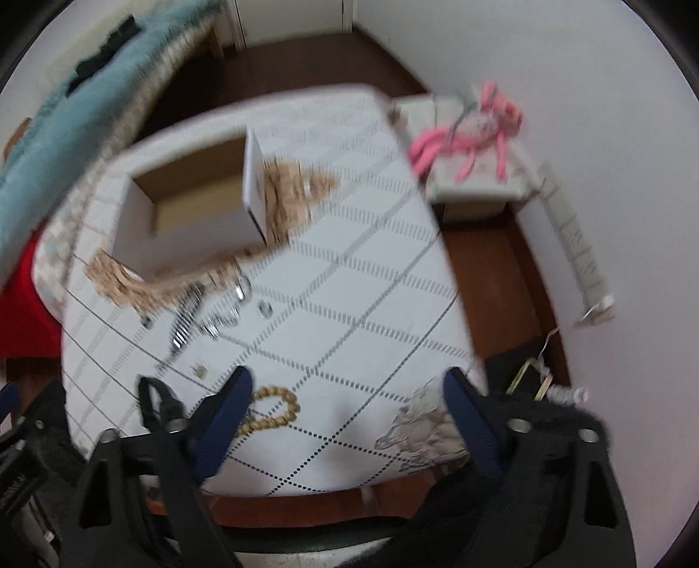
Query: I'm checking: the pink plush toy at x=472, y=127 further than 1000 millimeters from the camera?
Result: Nope.
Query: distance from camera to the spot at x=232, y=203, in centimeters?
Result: 28.7
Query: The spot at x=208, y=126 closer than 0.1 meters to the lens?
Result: Nope.
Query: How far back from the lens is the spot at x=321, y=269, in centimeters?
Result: 26.6
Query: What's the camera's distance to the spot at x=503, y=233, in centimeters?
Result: 77.8
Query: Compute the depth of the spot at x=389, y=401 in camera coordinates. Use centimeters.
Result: 22.9
